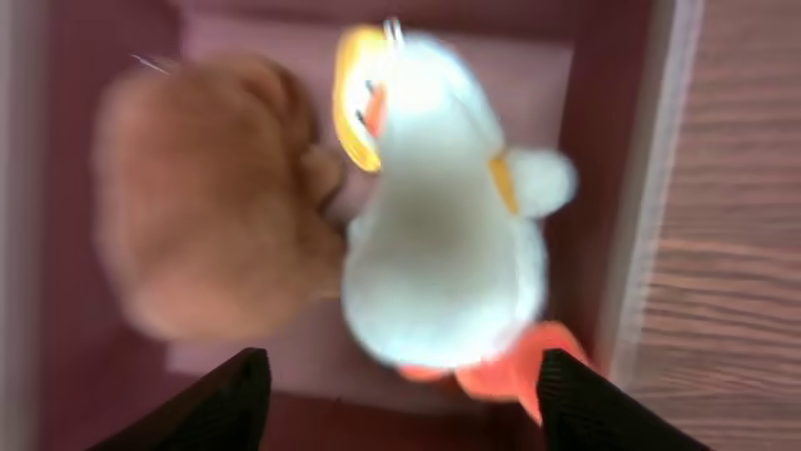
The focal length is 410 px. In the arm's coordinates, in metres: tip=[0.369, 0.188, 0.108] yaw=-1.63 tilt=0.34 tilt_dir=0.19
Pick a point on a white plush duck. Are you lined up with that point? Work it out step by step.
White plush duck: pixel (437, 238)
Going straight down, the gripper lands at: (409, 310)
Offset right in the picture ≈ 0.010 m
Offset up in the picture ≈ 0.026 m
Picture right, in the arm's axes = (cos(yaw), sin(yaw)) = (cos(-1.63), sin(-1.63)) = (-0.059, -0.998)
Picture up, in the arm's axes = (-sin(yaw), cos(yaw)) = (0.998, -0.059)
Move = offset right × picture right + offset up × picture up = 0.010 × (-0.059, -0.998) + 0.026 × (0.998, -0.059) = (0.025, -0.012) m
Goal = tip + move = (0.369, 0.188) + (0.025, -0.012) = (0.394, 0.176) m
Length of the move = √(0.025² + (-0.012)²) = 0.028 m
Lined up (within 0.02 m)? 0.028 ≥ 0.02, so no
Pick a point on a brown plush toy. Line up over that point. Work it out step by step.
Brown plush toy: pixel (205, 214)
Going straight down, the gripper lands at: (409, 310)
Offset right in the picture ≈ -0.064 m
Offset up in the picture ≈ 0.034 m
Picture right, in the arm's axes = (cos(yaw), sin(yaw)) = (cos(-1.63), sin(-1.63)) = (-0.059, -0.998)
Picture up, in the arm's axes = (-sin(yaw), cos(yaw)) = (0.998, -0.059)
Move = offset right × picture right + offset up × picture up = -0.064 × (-0.059, -0.998) + 0.034 × (0.998, -0.059) = (0.038, 0.062) m
Goal = tip + move = (0.369, 0.188) + (0.038, 0.062) = (0.407, 0.250) m
Length of the move = √(0.038² + 0.062²) = 0.073 m
Lined up before moving (within 0.02 m)? 0.073 ≥ 0.02, so no
